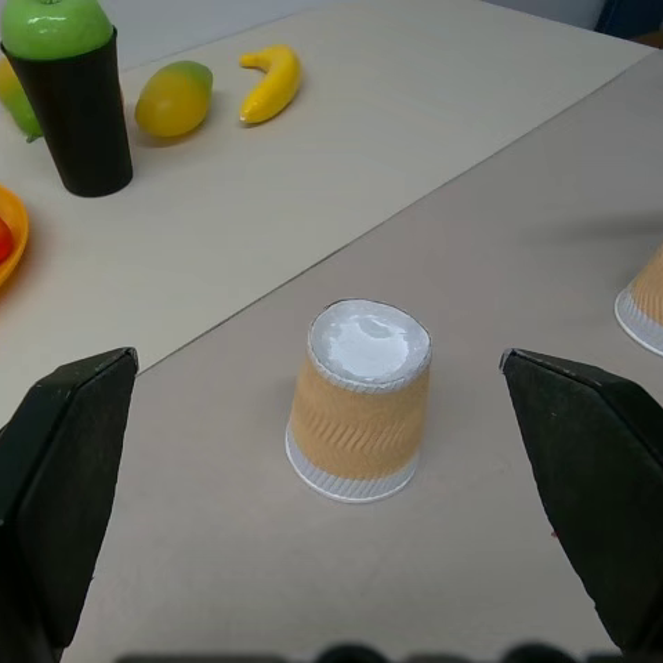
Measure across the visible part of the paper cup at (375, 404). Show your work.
Real span ~ 5.9 cm
Edges: (296, 390), (424, 413)
Apparent span = sqrt((424 - 296)**2 + (413 - 390)**2) = 130 px
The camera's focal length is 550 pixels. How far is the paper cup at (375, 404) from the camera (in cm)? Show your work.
Depth = focal length * real span / apparent span = 550 * 5.9 / 130 = 25.0 cm
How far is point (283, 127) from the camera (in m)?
0.534
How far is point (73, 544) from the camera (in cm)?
7.2
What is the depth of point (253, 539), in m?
0.258
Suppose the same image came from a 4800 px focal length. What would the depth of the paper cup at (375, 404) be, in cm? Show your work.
Depth = focal length * real span / apparent span = 4800 * 5.9 / 130 = 217.8 cm
